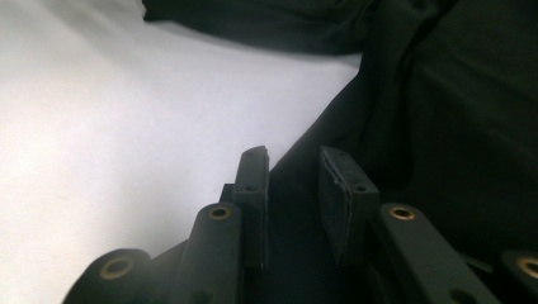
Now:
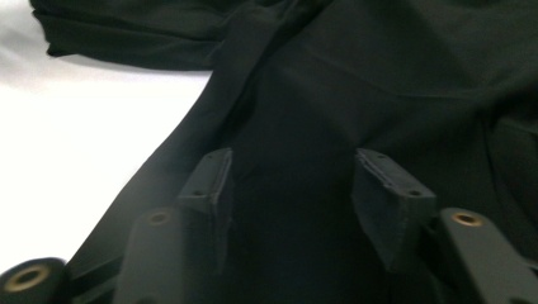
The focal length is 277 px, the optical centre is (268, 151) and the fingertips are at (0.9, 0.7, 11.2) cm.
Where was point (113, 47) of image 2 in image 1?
[215, 19]
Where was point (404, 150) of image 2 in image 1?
out of view
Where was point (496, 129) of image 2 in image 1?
out of view
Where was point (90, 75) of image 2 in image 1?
[186, 47]
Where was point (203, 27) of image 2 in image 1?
[321, 6]
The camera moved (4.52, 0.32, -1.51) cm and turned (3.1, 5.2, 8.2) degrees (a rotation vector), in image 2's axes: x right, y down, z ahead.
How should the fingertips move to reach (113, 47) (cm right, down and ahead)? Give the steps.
Match in image 1: (215, 19)
Lens distortion: small
With the camera's turn undone = (215, 19) rotated by (-3.1, -5.2, -8.2) degrees = (173, 45)
Shift in x = 173 - 113 = 60 px
Pixels from centre = 173 - 268 = -95 px
Depth = (focal length * move right - pixels from centre * move ahead) / shift = (277 * 4.52 - (-95) * (-1.51)) / 60 = (1252.04 - 143.45) / 60 = 1108.59 / 60 = 18.5 cm
Right of the camera ~ -10.4 cm
Down from the camera ~ -7.1 cm
Offset = (right, down, depth) - fingertips = (-10.4, -7.1, 18.5) - (0.9, 0.7, 11.2) = (-11.3, -7.8, 7.3) cm
Between the fingers? no
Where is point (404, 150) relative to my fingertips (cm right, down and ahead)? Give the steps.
Match in image 1: out of view, so can't triangulate
Depth by eye ~ 13.0 cm
Right of the camera = (x - centre x) * depth / focal length = (404 - 268) * 13.0 / 277 = 6.4 cm
Down from the camera = (y - centre y) * depth / focal length = (150 - 151) * 13.0 / 277 = 0.0 cm
Offset = (right, down, depth) - fingertips = (6.4, 0.0, 13.0) - (0.9, 0.7, 11.2) = (5.5, -0.7, 1.8) cm
Between the fingers? no
